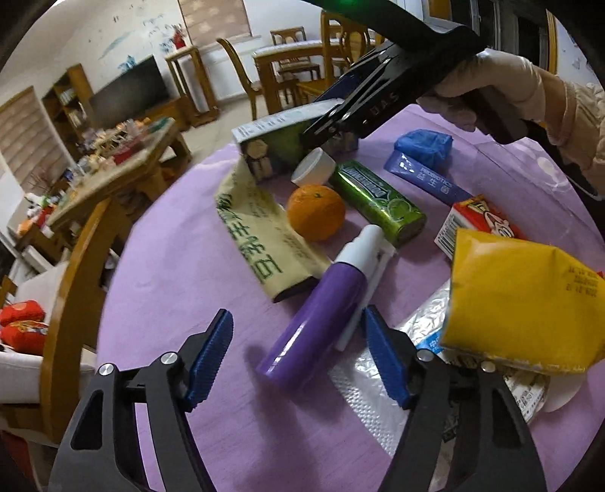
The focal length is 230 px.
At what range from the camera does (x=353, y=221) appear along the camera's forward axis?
0.165 metres

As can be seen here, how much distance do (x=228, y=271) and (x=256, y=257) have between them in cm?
3.3

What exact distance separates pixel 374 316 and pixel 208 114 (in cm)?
340.5

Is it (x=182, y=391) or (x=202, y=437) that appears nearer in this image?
(x=182, y=391)

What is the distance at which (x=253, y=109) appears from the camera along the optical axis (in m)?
1.824

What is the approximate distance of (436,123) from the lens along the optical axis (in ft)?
0.810

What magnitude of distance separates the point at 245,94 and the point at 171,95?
3.547ft

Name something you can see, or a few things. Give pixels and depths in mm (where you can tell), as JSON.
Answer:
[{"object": "tan paper bag", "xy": [257, 235], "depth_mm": 153}, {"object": "green tin", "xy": [382, 201], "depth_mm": 149}, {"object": "red-and-white carton", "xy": [473, 223], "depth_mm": 114}, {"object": "white cap", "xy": [361, 249], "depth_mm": 125}, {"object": "yellow packet", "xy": [522, 307]}, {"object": "purple cloth", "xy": [182, 265], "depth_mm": 171}]

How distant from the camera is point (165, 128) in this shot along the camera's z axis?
1.496 meters

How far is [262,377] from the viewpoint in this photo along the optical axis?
0.114m

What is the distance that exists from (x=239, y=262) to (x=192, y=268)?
41 millimetres

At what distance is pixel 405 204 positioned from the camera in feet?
0.471

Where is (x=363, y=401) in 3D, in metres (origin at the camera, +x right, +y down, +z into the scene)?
(0.033, 0.073, 0.096)

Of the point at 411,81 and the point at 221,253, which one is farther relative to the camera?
the point at 221,253

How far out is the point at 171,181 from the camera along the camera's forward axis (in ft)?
5.298

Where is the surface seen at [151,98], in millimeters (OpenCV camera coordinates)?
(-1971, -2096, 2173)

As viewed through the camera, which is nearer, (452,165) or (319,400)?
(319,400)

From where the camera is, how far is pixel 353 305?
0.115 m
